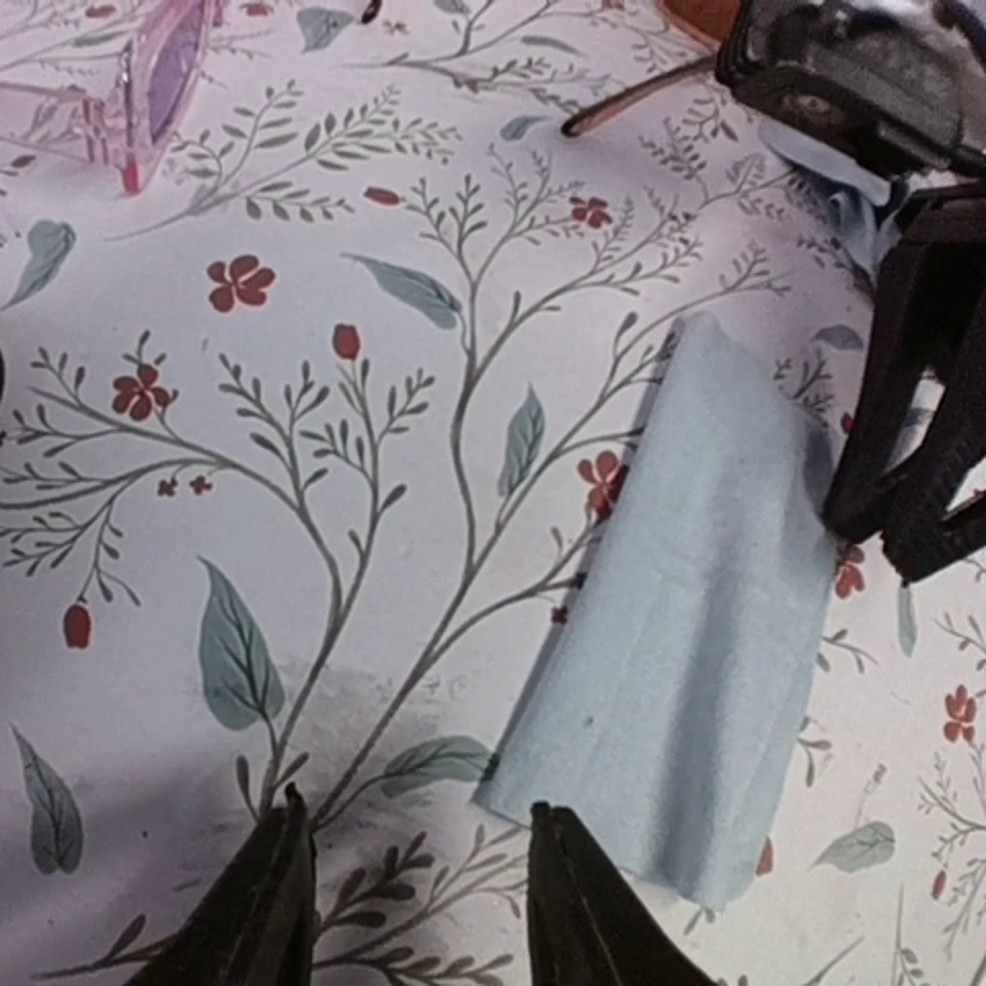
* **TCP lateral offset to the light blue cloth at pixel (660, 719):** right by 0.050 m
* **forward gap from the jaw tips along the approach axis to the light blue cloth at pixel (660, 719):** 0.038 m
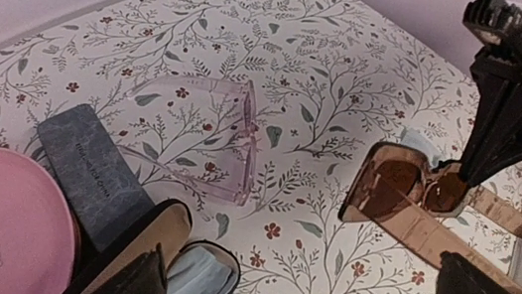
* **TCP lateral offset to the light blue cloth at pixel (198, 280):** left by 0.083 m
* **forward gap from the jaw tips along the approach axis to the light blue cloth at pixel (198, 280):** 0.096 m
